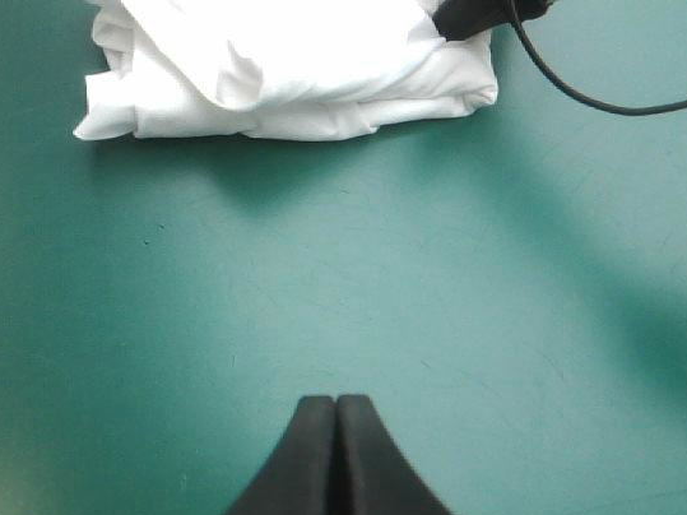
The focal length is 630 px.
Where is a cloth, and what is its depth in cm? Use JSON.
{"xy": [260, 69], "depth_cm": 35.6}
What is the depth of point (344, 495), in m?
0.09
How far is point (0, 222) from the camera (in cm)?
36.1
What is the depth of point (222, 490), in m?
0.33
